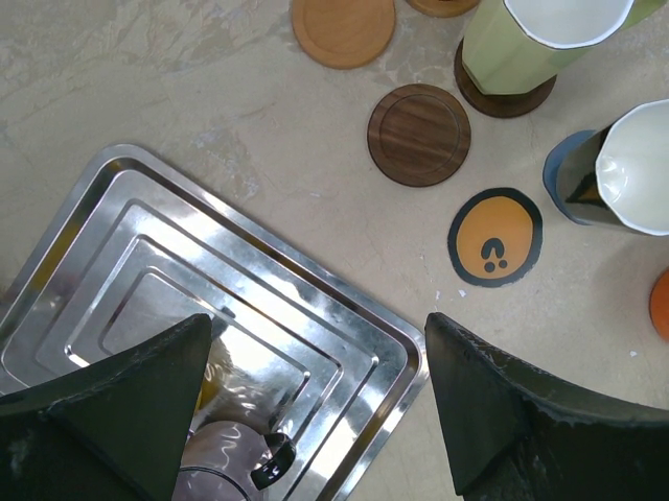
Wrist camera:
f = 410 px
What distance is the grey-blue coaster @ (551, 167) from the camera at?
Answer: The depth is 14.0 inches.
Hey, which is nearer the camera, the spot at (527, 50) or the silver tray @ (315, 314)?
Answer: Pretty sure it's the spot at (527, 50).
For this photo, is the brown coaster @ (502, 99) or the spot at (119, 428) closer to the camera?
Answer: The spot at (119, 428), it seems.
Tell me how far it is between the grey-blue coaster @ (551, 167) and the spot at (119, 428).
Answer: About 14.8 inches apart.
